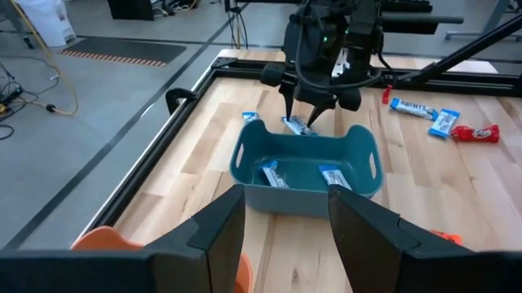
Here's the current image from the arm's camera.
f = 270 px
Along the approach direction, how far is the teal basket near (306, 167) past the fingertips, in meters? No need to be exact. 0.32 m along the approach axis.
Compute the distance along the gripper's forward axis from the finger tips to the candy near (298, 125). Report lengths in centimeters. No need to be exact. 43 cm or so.
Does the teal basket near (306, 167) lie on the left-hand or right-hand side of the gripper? I'm going with right.
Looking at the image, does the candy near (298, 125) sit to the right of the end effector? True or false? True
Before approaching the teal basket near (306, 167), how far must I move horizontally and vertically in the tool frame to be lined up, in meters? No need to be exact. Move 0.06 m to the right and 0.13 m down.
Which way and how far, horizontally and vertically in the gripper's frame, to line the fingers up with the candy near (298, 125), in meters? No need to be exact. The alignment correction needed for the candy near (298, 125) in the end effector's frame is 0.06 m to the right and 0.08 m down.
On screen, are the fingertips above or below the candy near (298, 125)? In the shot, the fingertips are below the candy near (298, 125).
